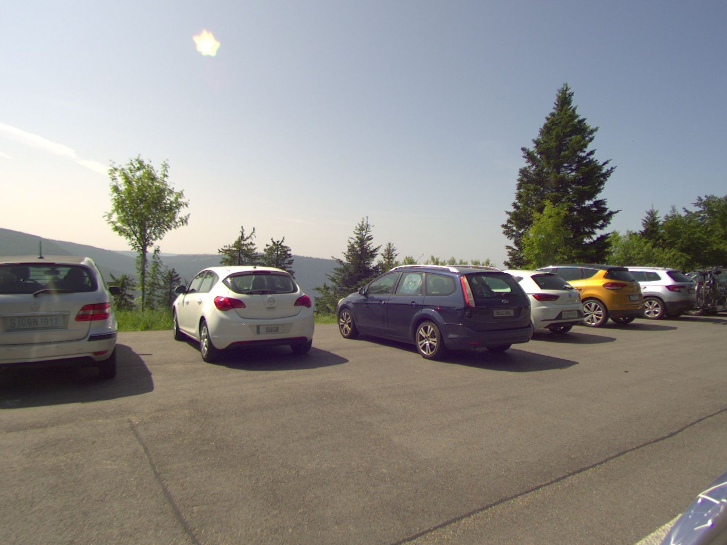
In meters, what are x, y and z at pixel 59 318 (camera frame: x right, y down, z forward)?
(-3.64, 0.53, 5.42)

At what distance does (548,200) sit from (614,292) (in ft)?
45.3

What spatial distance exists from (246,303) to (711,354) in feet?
26.4

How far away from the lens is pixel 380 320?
8.95 m

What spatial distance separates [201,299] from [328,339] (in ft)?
9.69

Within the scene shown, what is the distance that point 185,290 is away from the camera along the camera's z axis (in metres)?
8.84

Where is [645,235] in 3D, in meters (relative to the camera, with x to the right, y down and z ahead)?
(27.45, -3.46, 47.23)

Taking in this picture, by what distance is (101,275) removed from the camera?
7116mm

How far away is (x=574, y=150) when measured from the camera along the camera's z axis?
25.5 m

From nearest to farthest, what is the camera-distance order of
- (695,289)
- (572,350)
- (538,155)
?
1. (572,350)
2. (695,289)
3. (538,155)

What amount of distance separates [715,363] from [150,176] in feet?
43.0

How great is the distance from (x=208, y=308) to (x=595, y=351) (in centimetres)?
674

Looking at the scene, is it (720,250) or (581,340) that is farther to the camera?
(720,250)

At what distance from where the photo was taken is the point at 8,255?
236 inches

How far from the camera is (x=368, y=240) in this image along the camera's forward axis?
96.9 ft

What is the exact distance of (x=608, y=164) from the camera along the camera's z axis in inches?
1026

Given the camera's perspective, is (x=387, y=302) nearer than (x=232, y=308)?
No

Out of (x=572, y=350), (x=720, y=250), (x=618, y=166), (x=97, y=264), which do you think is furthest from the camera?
(x=720, y=250)

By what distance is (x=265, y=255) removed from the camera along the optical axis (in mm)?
76482

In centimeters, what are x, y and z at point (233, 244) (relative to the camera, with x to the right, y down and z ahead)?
(-2028, -425, 7191)

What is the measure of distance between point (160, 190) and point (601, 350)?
440 inches

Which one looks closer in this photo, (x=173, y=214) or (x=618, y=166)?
(x=173, y=214)

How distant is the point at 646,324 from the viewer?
12738 millimetres
